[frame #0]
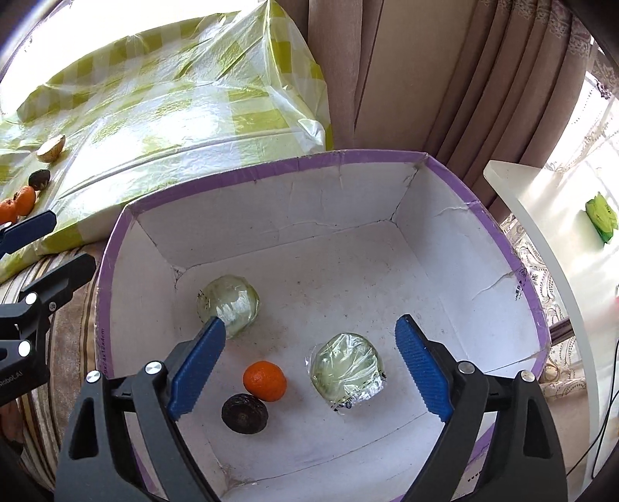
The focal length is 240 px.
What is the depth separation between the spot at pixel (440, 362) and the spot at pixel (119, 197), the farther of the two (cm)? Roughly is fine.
8
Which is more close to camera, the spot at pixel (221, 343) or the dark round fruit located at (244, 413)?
spot at pixel (221, 343)
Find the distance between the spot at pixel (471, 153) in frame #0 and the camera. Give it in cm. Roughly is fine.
52
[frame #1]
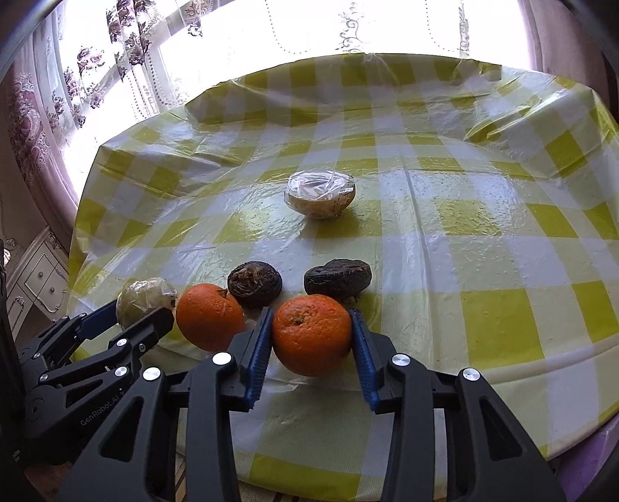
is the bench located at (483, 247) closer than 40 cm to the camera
yes
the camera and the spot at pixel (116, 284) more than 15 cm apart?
yes
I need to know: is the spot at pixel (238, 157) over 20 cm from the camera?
yes
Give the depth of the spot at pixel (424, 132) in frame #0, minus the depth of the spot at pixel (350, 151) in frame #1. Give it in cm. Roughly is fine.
31
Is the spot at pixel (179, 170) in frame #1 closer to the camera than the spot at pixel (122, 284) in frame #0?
no
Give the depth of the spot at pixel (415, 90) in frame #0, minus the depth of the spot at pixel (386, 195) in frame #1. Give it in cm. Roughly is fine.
27
